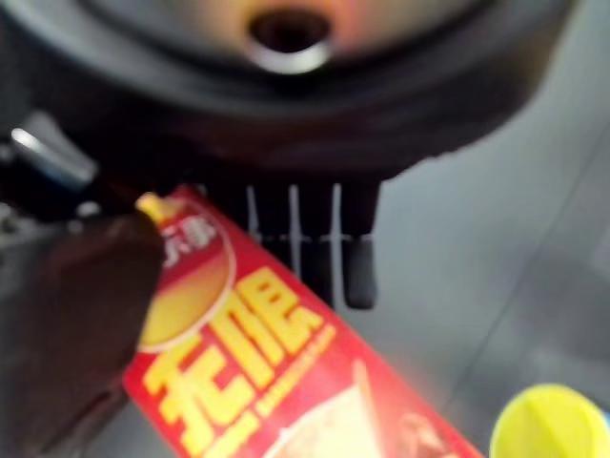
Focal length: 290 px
Operator: Seen from the camera, which is farther off, the point at 555,349 or the point at 181,250? Reply in plain English.
Robot: The point at 555,349 is further away.
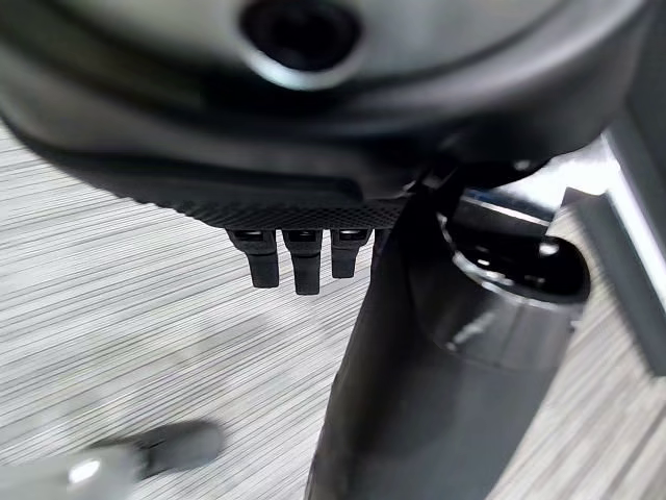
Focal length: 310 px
Operator: Seen from the camera, which is farther off, the point at 498,44 or the point at 274,316? Reply in plain English.
Robot: The point at 274,316 is further away.
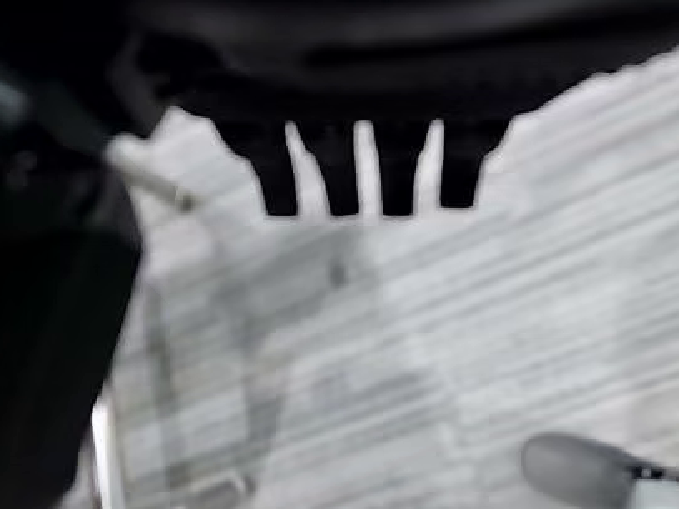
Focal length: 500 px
Operator: Seen from the camera, which is farther off, the point at 170,258 or the point at 619,177? Reply in plain English.
Robot: The point at 170,258 is further away.
